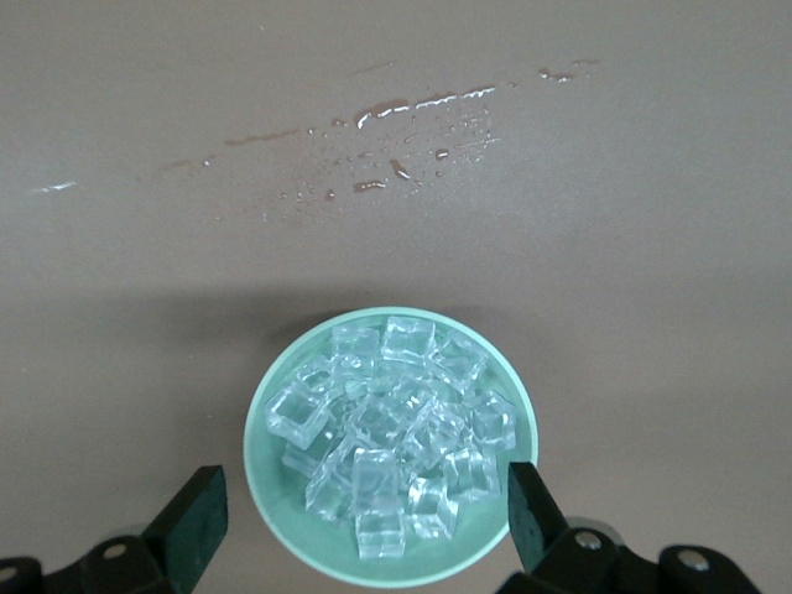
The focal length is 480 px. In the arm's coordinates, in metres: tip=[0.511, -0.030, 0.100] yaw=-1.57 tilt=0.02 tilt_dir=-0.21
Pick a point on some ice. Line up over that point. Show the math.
Ice: pixel (389, 427)
Where the gripper would land: (374, 406)
Gap right in the picture ≈ 0.006 m
Gap up in the picture ≈ -0.011 m
Picture right, in the arm's axes = (cos(yaw), sin(yaw)) = (cos(-1.57), sin(-1.57)) = (0.001, -1.000)
Picture up, in the arm's axes = (-sin(yaw), cos(yaw)) = (1.000, 0.001)
Move = gap right · picture right + gap up · picture up = 0.006 · (0.001, -1.000) + (-0.011) · (1.000, 0.001) = (-0.011, -0.006) m
Goal = tip + move = (0.511, -0.030) + (-0.011, -0.006) = (0.500, -0.036) m
Length of the move = √((-0.011)² + (-0.006)²) = 0.013 m
Lined up to begin with (within 0.02 m)? 0.013 < 0.02, so yes
